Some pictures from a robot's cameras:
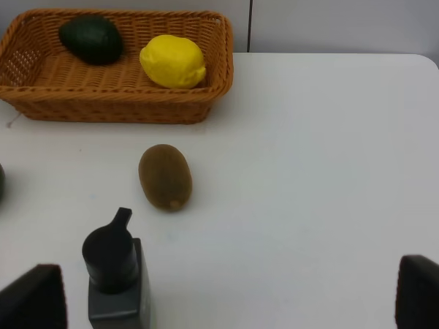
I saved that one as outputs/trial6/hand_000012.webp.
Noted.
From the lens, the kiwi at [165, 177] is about 17.5 inches away.
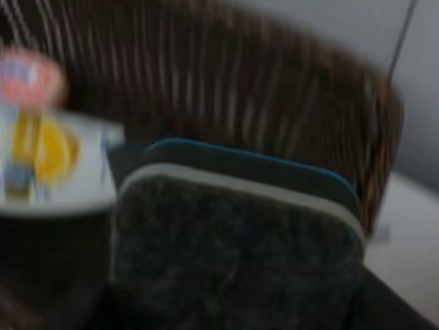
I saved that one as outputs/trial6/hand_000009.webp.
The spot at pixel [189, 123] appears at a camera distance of 14.0 inches.
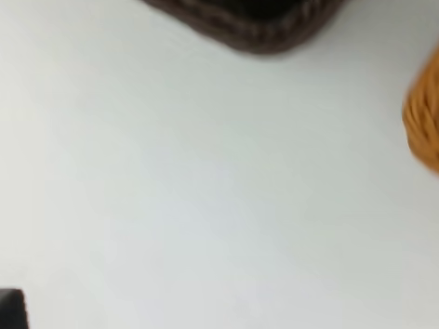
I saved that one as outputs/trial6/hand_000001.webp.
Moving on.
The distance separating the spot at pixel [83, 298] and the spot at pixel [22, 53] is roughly 6.5 inches.
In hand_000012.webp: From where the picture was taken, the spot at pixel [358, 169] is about 20.0 inches away.
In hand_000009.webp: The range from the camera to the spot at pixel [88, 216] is 13.0 inches.
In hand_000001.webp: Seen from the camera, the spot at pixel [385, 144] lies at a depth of 13.1 inches.
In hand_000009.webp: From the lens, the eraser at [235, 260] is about 3.6 inches away.
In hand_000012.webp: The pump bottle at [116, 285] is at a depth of 10.7 inches.
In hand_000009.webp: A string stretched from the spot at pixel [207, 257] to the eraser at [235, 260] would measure 0.2 inches.
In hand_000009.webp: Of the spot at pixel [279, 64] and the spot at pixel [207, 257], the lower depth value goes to the spot at pixel [207, 257].
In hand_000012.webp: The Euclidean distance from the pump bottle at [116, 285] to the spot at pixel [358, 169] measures 13.0 inches.
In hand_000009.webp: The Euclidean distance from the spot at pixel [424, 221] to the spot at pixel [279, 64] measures 5.1 inches.
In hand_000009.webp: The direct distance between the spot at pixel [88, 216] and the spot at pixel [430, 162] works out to 9.0 inches.
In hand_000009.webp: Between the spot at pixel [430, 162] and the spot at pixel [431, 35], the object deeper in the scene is the spot at pixel [430, 162].
